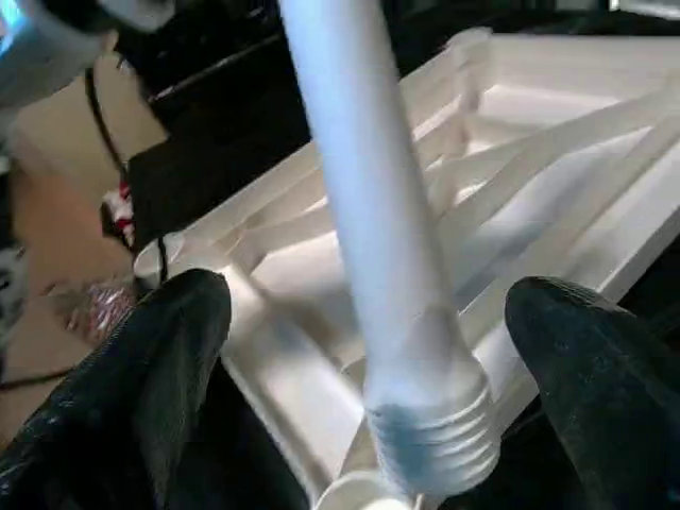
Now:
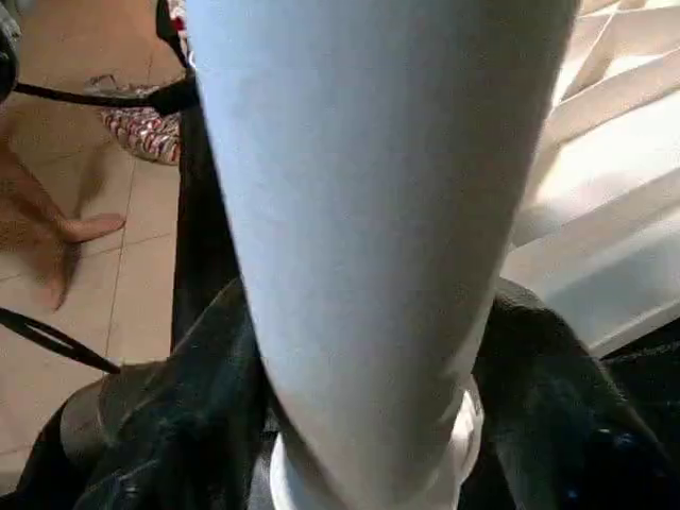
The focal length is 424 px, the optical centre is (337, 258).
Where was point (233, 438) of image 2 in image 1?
on the gripper
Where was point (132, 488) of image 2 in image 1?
on the gripper
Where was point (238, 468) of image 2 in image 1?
on the gripper
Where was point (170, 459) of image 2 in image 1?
on the gripper
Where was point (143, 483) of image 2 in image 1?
on the gripper
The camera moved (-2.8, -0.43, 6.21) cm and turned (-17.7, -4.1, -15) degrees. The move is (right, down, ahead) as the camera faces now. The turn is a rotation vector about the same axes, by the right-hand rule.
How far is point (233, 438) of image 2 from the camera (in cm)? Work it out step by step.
Match in image 1: it moves with the camera, so can't triangulate
Depth ≈ 6.4 cm
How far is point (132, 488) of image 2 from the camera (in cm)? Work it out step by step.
Match in image 1: it moves with the camera, so can't triangulate
Depth ≈ 5.2 cm
